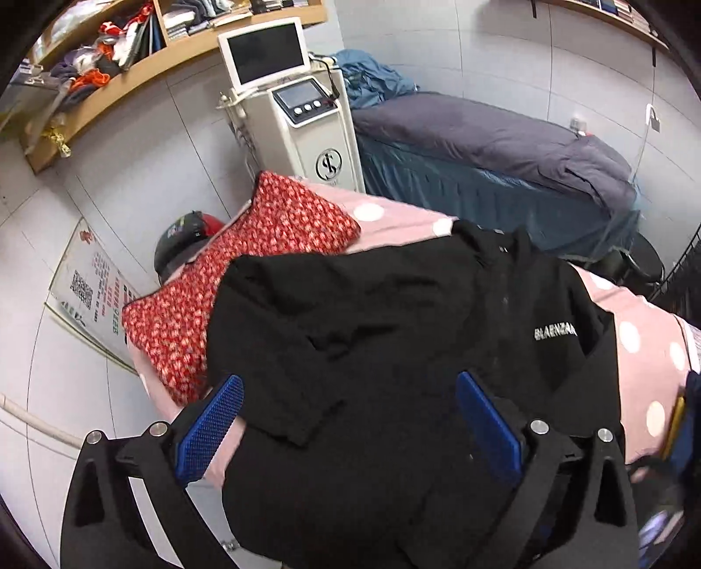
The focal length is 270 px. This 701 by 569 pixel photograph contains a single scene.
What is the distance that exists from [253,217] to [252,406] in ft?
1.289

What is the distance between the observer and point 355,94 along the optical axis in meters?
1.146

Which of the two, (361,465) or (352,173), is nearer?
(361,465)

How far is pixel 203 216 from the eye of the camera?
1.075 metres

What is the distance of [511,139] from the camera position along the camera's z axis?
0.795 meters

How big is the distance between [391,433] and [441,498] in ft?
0.380

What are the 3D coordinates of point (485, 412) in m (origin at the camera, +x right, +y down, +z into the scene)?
(0.049, 0.042, 0.081)

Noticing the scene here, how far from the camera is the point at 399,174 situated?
4.019ft

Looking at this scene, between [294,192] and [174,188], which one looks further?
[174,188]

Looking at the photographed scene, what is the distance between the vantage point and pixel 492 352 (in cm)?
36.4

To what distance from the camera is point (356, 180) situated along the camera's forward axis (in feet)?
3.548

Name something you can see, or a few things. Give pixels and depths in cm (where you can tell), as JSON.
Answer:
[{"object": "screen", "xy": [298, 93], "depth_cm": 75.8}, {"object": "black jacket", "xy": [394, 332], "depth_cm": 39.0}, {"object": "red patterned cloth", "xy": [271, 232], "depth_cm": 49.8}, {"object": "wall shelf", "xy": [132, 47]}]

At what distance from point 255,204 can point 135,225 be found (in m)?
0.879

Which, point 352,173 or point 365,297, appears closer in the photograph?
point 365,297

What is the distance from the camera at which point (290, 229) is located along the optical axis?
49.5 centimetres

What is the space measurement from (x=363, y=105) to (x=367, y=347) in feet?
4.569

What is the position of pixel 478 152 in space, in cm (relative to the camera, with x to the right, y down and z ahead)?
(49.9, -55.0, 83.5)

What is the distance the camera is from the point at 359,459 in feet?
0.999
